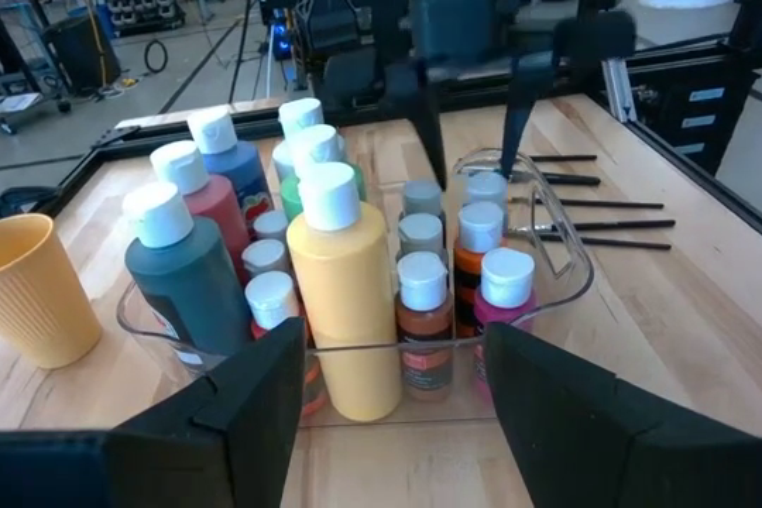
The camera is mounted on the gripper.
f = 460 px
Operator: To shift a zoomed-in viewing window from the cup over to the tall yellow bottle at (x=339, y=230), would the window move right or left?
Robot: right
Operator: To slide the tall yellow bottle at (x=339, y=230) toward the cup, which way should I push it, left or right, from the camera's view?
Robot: left
